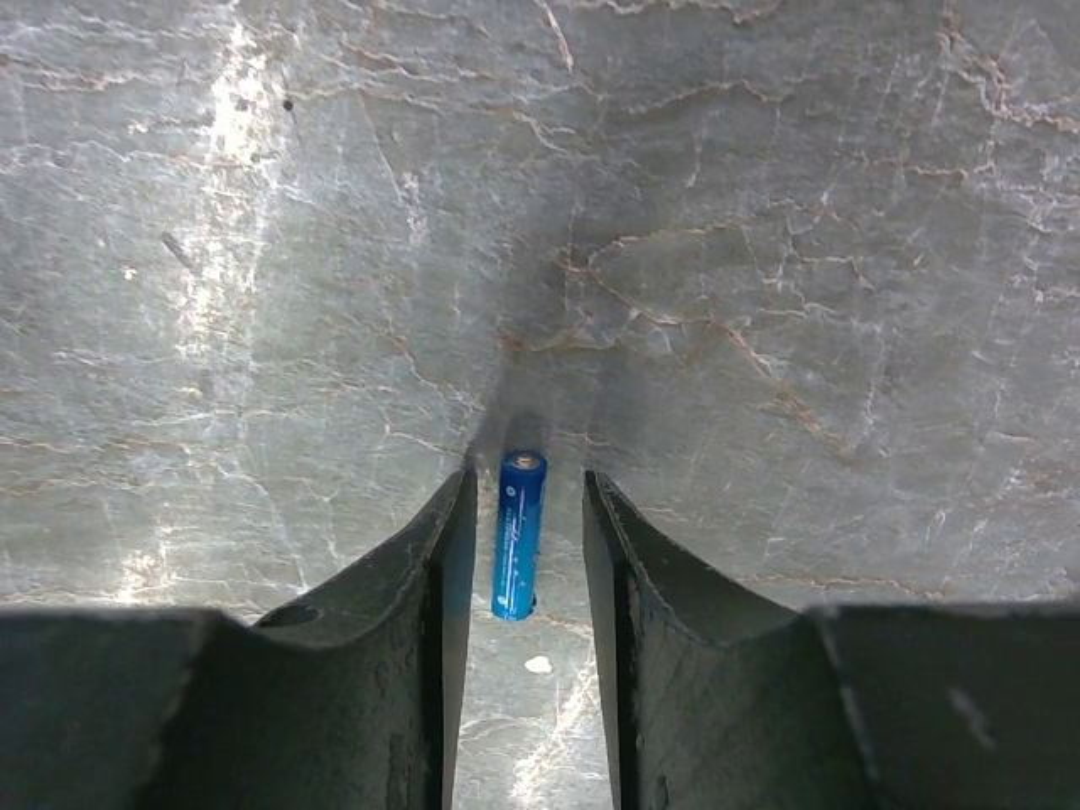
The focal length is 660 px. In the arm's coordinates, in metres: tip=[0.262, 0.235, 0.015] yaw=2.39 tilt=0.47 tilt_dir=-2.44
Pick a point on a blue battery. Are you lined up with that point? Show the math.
Blue battery: at (523, 473)
Spot straight below the gripper: (527, 486)
Gap right in the picture ≈ -0.001 m
Gap up in the picture ≈ 0.004 m
Picture right, in the arm's axes = (cos(yaw), sin(yaw)) = (cos(2.39), sin(2.39)) = (-0.731, 0.683)
Picture up, in the arm's axes = (-sin(yaw), cos(yaw)) = (-0.683, -0.731)
Move = gap right × picture right + gap up × picture up = -0.001 × (-0.731, 0.683) + 0.004 × (-0.683, -0.731) = (-0.002, -0.004) m
Goal = tip + move = (0.262, 0.235) + (-0.002, -0.004) = (0.260, 0.231) m
Length of the move = √((-0.002)² + (-0.004)²) = 0.004 m
Lined up (within 0.02 m)? 0.004 < 0.02, so yes
